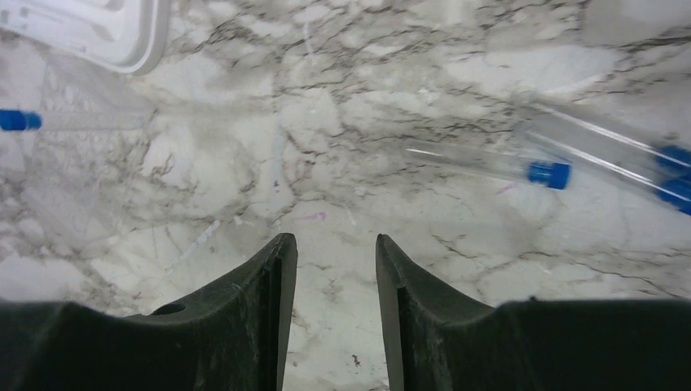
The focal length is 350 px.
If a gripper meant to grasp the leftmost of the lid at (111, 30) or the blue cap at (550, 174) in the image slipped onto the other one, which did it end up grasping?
the blue cap
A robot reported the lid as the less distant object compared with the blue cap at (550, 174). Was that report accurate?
no
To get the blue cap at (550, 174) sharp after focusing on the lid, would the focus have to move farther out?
no
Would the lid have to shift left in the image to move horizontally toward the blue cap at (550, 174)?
no
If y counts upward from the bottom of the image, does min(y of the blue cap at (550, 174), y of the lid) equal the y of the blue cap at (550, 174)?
yes
